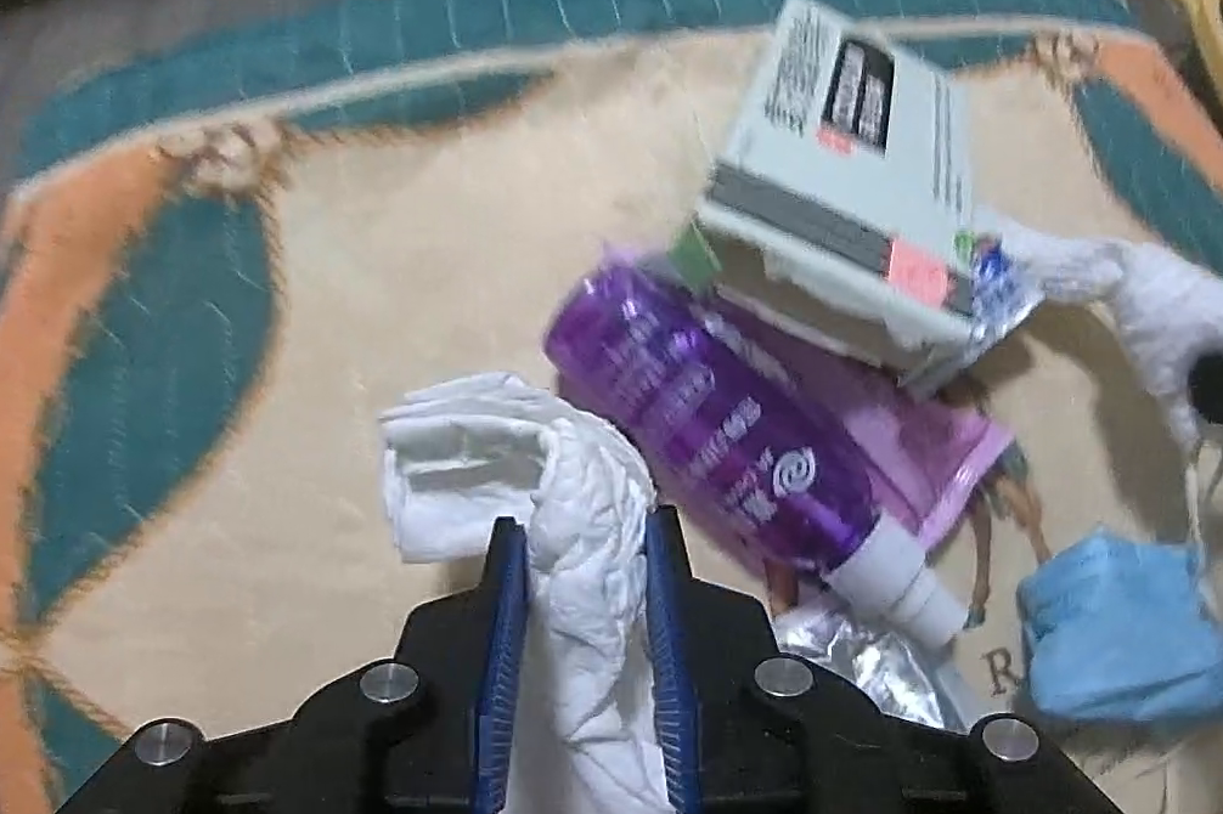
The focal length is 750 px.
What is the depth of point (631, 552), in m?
0.12
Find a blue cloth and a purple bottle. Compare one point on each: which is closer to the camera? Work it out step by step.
Blue cloth: at (1119, 628), depth ≈ 14.3 cm
Purple bottle: at (713, 410), depth ≈ 16.8 cm
Compare the depths: 14.3 < 16.8
Answer: blue cloth
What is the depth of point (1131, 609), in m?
0.15
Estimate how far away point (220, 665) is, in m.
0.16
